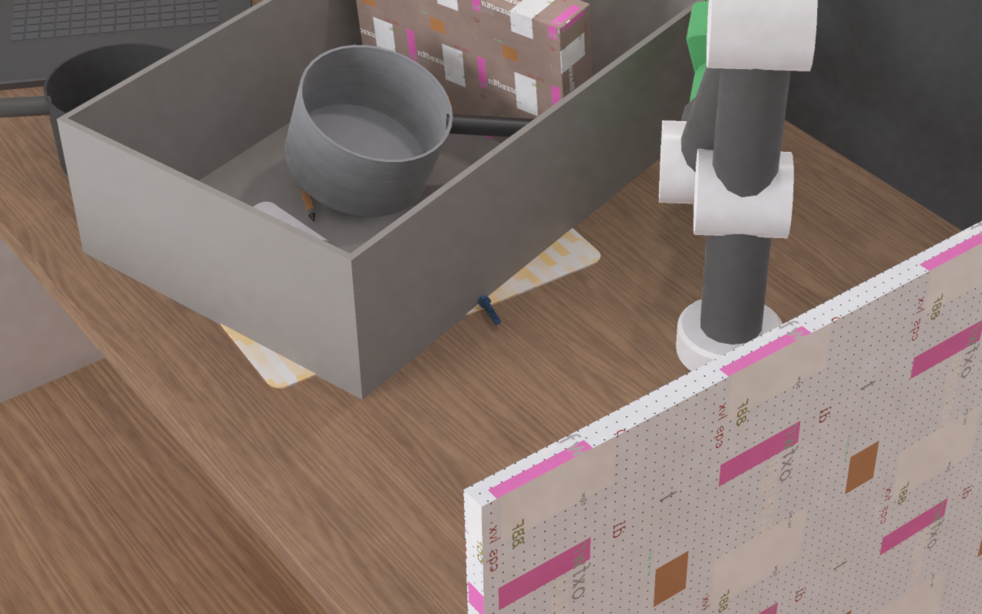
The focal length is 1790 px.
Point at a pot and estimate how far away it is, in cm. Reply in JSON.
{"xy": [374, 123], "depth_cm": 203.7}
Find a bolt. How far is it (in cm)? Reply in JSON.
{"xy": [489, 308], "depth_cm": 182.5}
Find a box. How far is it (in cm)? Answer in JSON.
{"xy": [489, 49], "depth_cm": 199.5}
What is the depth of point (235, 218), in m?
1.713
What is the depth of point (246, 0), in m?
2.334
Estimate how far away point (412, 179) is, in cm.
192.9
